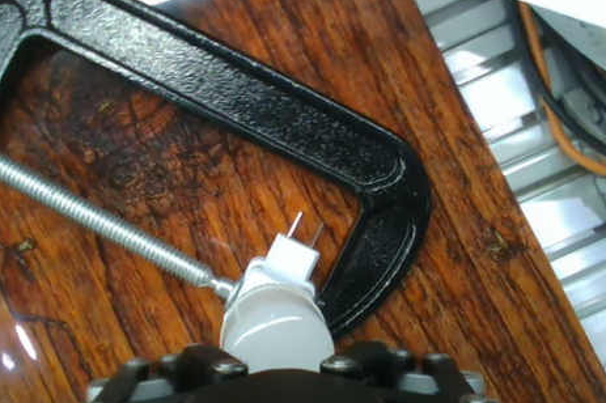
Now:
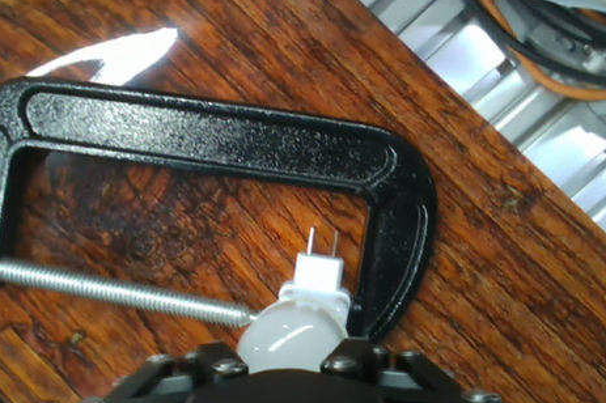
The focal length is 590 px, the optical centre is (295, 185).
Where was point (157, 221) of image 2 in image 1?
[146, 156]
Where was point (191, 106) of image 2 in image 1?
[221, 53]
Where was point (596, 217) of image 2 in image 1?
[566, 288]
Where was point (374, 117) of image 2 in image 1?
[394, 124]
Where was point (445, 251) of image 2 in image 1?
[417, 276]
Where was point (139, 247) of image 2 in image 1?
[119, 176]
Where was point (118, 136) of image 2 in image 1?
[137, 58]
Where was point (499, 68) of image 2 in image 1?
[523, 118]
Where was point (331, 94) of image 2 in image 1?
[360, 88]
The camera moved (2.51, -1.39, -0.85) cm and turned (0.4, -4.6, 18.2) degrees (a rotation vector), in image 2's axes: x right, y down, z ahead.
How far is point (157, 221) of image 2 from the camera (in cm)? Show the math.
In image 1: (146, 156)
Lens distortion: small
Without the rotation = (146, 156) rotated by (-0.4, 4.6, -18.2) degrees = (194, 200)
Disparity in x = 194 - 157 = 37 px
Pixels from centre = 194 - 295 = -101 px
Depth = (focal length * move right - pixels from centre * move ahead) / disparity = (590 * 2.51 - (-101) * (-0.85)) / 37 = (1480.9 - 85.85) / 37 = 1395.05 / 37 = 37.7 cm
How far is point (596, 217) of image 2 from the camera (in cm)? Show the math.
In image 1: (566, 288)
Lens distortion: small
Without the rotation = (566, 288) rotated by (-0.4, 4.6, -18.2) degrees = (646, 195)
Disparity in x = 646 - 596 = 50 px
Pixels from centre = 646 - 295 = 351 px
Depth = (focal length * move right - pixels from centre * move ahead) / disparity = (590 * 2.51 - 351 * (-0.85)) / 50 = (1480.9 - (-298.35)) / 50 = 1779.25 / 50 = 35.6 cm
